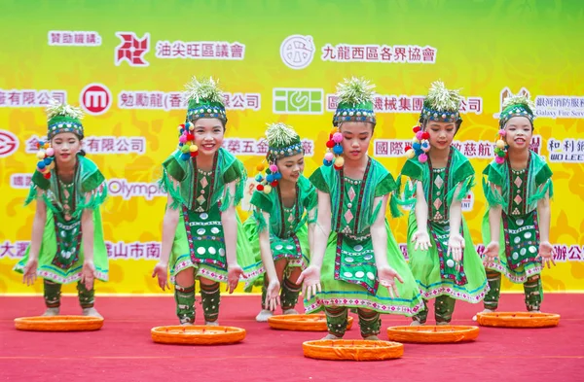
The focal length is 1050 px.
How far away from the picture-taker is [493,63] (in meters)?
8.52

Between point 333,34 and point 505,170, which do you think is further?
point 333,34

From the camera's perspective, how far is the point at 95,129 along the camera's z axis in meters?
8.24

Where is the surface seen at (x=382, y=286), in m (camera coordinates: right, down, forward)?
(0.41, 0.44, 4.84)

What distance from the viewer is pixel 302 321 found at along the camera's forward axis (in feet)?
20.1

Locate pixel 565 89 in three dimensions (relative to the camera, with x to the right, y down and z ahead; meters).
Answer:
(2.22, -0.82, 8.55)

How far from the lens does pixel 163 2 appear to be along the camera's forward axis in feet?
27.2

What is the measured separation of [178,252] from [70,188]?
3.12 ft

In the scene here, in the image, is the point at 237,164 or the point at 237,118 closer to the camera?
the point at 237,164

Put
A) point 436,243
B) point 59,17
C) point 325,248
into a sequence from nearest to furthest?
point 325,248, point 436,243, point 59,17

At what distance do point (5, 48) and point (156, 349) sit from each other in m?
3.96

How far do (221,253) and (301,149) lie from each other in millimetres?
1061

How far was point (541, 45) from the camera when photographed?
8555 millimetres

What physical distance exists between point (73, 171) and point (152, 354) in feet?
5.58

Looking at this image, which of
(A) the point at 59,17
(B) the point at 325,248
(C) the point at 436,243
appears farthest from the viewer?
(A) the point at 59,17

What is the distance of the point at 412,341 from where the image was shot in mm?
5406

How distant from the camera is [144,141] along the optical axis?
8273 mm

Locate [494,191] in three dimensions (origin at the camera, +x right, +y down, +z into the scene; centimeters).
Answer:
(123, 0, 639)

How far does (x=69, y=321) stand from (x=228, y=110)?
292cm

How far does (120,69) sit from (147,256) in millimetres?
1488

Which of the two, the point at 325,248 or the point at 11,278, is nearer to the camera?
the point at 325,248

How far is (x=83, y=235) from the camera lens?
6.19 m

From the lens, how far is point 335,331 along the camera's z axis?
505 cm
